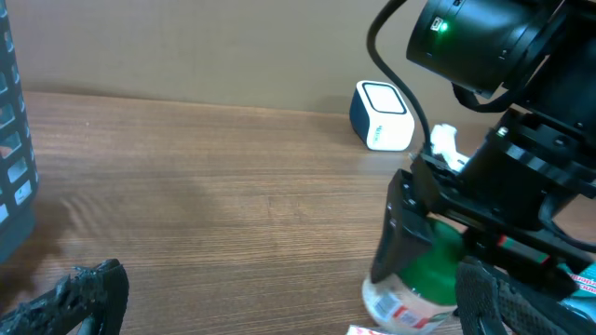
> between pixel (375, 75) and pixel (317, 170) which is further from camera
Pixel (375, 75)
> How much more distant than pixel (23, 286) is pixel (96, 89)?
30.1 centimeters
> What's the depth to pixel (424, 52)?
18.2 centimeters
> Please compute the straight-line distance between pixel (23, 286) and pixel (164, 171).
18.1 centimeters
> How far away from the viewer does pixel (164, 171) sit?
38.8 centimeters
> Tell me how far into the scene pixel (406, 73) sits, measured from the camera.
63.7 centimeters
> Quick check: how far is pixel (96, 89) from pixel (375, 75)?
53.3 centimeters
